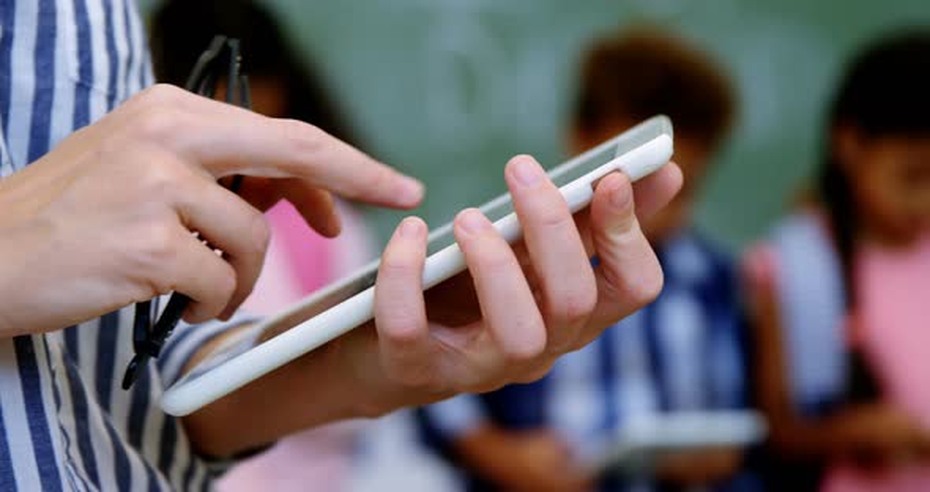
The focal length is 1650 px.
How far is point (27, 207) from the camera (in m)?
0.518
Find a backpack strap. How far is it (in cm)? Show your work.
Position in the image: (810, 313)
Edge pixels: (801, 215), (820, 412)
Apparent size = √((820 - 801)² + (412 - 215)²) = 198 px
Real size ≈ 17.7 cm
Depth = focal length × real size / apparent size = 1650 × 17.7 / 198 = 147.5 cm
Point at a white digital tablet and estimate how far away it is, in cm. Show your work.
Position in the image: (440, 268)
Edge pixels: (166, 406), (667, 131)
Apparent size = √((667 - 166)² + (406 - 131)²) = 572 px
Real size ≈ 20.0 cm
Depth = focal length × real size / apparent size = 1650 × 20.0 / 572 = 57.7 cm
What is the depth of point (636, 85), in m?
1.574
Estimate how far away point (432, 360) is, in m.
0.609
